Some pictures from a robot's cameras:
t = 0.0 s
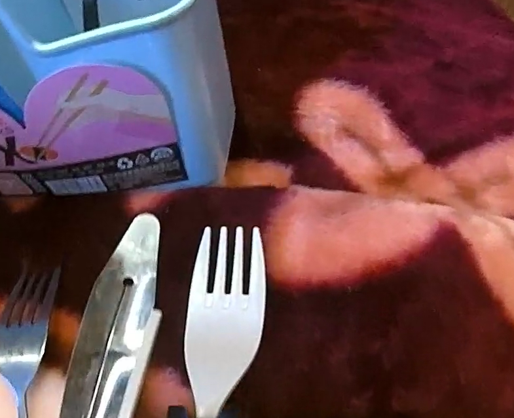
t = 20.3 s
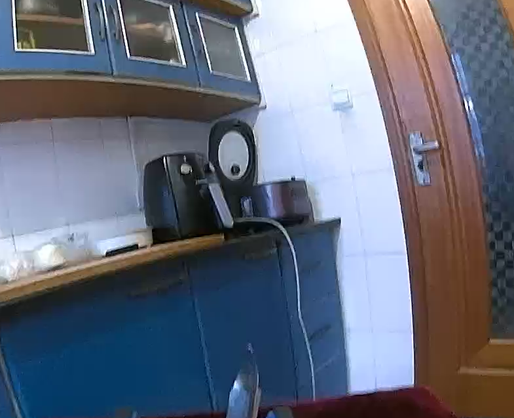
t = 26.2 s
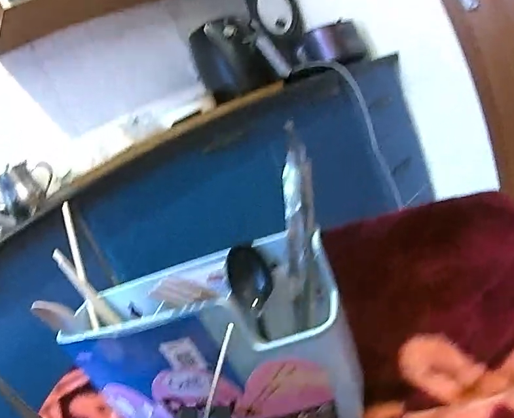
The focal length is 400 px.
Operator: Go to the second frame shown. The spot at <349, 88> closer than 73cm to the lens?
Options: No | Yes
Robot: No
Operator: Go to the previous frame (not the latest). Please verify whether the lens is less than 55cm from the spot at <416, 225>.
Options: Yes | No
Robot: No
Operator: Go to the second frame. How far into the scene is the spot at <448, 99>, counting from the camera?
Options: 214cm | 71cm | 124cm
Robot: 124cm
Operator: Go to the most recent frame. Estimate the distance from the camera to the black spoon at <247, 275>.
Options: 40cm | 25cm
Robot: 25cm
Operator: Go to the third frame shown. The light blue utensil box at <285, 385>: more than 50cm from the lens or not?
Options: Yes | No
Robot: No
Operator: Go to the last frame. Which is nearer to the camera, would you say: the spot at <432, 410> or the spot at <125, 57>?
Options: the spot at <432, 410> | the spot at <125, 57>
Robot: the spot at <432, 410>
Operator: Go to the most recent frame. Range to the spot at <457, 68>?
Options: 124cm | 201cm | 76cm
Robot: 124cm
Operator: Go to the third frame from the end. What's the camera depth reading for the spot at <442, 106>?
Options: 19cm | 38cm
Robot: 19cm
